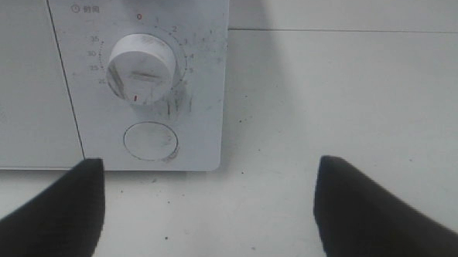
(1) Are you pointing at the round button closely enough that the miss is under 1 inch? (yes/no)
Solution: No.
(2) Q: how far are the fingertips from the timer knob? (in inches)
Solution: 4.0 inches.
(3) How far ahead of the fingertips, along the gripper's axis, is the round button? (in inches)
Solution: 5.0 inches.
